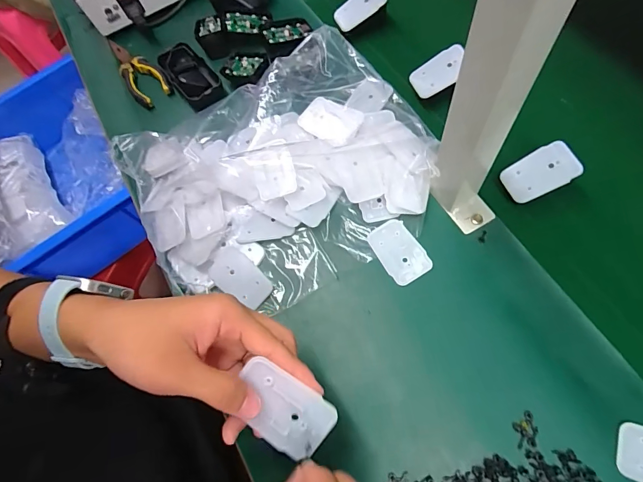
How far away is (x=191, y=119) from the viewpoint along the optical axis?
18.86 inches

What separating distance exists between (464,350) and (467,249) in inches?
4.11

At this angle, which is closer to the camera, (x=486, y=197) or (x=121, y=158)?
(x=486, y=197)

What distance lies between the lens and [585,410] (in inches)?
13.06

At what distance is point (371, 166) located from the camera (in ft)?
1.391

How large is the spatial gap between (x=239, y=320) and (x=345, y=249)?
188mm

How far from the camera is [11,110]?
2.869 ft

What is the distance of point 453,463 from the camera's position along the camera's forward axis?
334 millimetres

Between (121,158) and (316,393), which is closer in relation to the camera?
(316,393)

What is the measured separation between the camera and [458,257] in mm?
398

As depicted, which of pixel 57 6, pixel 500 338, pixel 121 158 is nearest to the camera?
pixel 500 338

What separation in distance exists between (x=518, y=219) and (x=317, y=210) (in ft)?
0.715

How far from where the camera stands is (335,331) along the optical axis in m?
0.388

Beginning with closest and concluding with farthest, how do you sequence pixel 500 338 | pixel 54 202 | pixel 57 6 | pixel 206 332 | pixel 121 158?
pixel 206 332 < pixel 500 338 < pixel 121 158 < pixel 57 6 < pixel 54 202

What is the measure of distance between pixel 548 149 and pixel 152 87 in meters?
0.518

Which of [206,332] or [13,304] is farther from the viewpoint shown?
[13,304]

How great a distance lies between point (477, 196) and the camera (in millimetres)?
412

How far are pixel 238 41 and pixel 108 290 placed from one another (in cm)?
40.2

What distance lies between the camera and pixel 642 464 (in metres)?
0.313

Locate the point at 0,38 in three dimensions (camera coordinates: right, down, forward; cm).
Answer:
(-102.5, -64.8, 122.7)

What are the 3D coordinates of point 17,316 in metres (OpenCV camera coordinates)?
(-0.230, 0.057, 0.290)

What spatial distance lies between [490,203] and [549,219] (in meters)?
0.065

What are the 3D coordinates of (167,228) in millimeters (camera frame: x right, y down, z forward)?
(-175, -14, 438)
